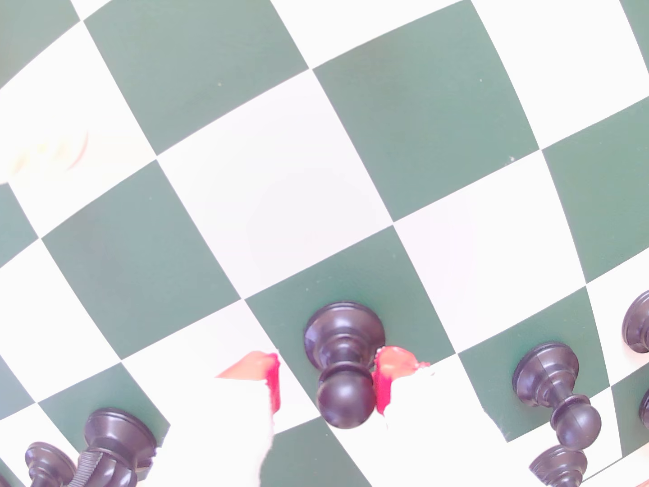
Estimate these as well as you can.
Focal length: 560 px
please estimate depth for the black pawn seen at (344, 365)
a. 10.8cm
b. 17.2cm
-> a. 10.8cm
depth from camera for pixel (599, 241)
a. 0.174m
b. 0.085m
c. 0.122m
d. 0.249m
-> c. 0.122m
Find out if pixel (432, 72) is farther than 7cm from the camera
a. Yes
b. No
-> a. Yes
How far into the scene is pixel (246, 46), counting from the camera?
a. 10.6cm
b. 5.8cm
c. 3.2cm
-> a. 10.6cm
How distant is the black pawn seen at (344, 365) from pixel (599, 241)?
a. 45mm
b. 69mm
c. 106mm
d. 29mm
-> b. 69mm
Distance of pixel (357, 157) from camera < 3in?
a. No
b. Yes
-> a. No
